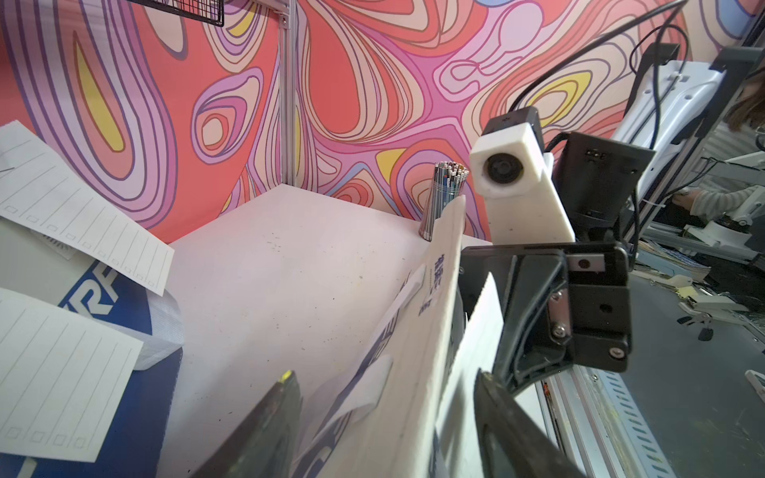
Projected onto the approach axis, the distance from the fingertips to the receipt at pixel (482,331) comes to 1 in.
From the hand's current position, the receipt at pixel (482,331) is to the right.
